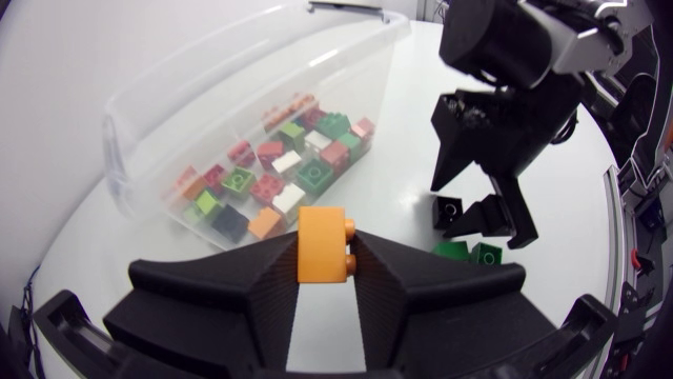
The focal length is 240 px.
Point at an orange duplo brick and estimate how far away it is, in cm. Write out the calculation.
Position in the image: (324, 244)
Opposite edges: (326, 206), (326, 282)
Span in pixels = 282 - 206 = 76 px
Physical span ≈ 3.2 cm
Depth = focal length * physical span / span in pixels = 240 * 3.2 / 76 = 10.1 cm
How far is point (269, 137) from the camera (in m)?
0.147
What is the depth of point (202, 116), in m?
0.254
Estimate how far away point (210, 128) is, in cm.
10.0
